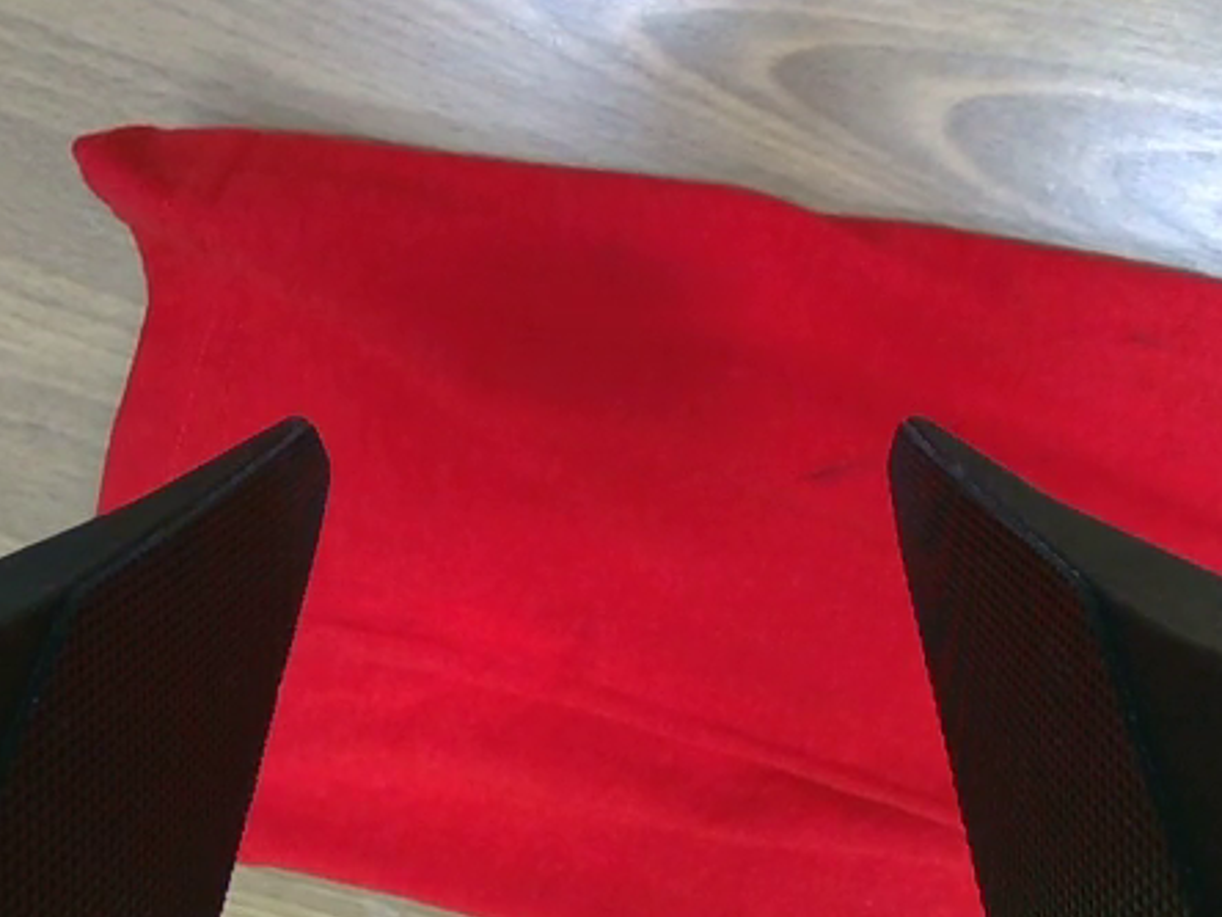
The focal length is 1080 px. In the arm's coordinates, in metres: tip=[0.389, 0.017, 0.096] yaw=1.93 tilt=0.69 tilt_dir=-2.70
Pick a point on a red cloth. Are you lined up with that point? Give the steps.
Red cloth: pixel (604, 700)
Spot straight below the gripper: (640, 329)
Offset right in the picture ≈ -0.008 m
Offset up in the picture ≈ -0.087 m
Picture right, in the arm's axes = (cos(yaw), sin(yaw)) = (cos(1.93), sin(1.93)) = (-0.352, 0.936)
Picture up, in the arm's axes = (-sin(yaw), cos(yaw)) = (-0.936, -0.352)
Move = offset right × picture right + offset up × picture up = -0.008 × (-0.352, 0.936) + (-0.087) × (-0.936, -0.352) = (0.084, 0.023) m
Target = tip + move = (0.389, 0.017) + (0.084, 0.023) = (0.473, 0.040) m
Length of the move = √(0.084² + 0.023²) = 0.087 m
Lined up (within 0.02 m)? 0.087 ≥ 0.02, so no
